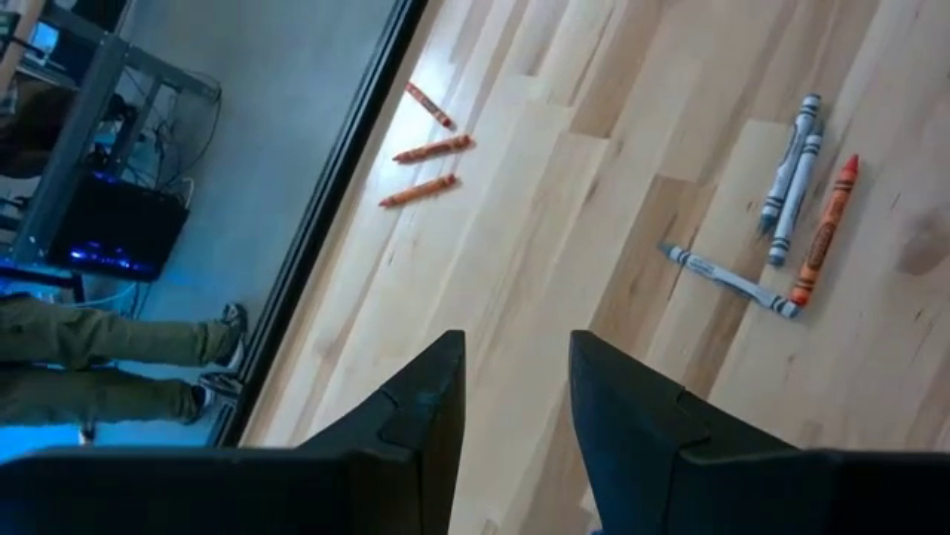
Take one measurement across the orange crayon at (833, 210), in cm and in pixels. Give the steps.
True size ≈ 9.2 cm
Edges: (797, 304), (856, 155)
Size in pixels = √((856 − 797)² + (304 − 155)²) = 160 px
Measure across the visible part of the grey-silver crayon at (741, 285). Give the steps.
True size ≈ 9.0 cm
Edges: (660, 245), (798, 314)
Size in pixels = √((798 − 660)² + (314 − 245)²) = 154 px
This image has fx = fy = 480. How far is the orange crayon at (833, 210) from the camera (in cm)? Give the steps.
Depth = focal length × true size / size in pixels = 480 × 9.2 / 160 = 27.6 cm
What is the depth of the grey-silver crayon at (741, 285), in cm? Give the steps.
Depth = focal length × true size / size in pixels = 480 × 9.0 / 154 = 28.1 cm
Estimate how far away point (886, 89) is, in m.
0.277
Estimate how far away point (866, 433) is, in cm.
24.7
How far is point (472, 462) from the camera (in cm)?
36.9
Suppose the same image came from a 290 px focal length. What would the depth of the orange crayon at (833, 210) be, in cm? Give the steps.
Depth = focal length × true size / size in pixels = 290 × 9.2 / 160 = 16.7 cm
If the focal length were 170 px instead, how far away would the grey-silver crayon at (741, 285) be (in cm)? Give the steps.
Depth = focal length × true size / size in pixels = 170 × 9.0 / 154 = 9.9 cm
